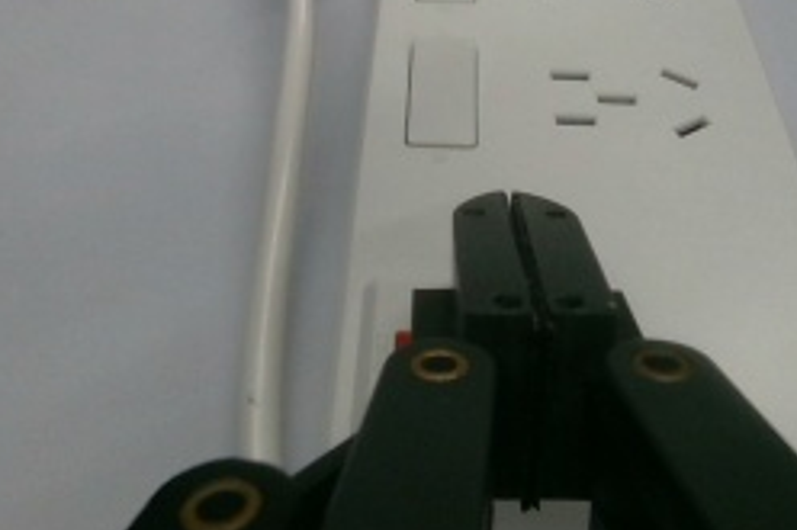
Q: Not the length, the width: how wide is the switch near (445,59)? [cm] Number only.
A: 1.4
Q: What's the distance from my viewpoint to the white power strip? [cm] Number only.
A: 14.4
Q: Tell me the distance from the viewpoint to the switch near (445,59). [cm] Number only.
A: 14.8
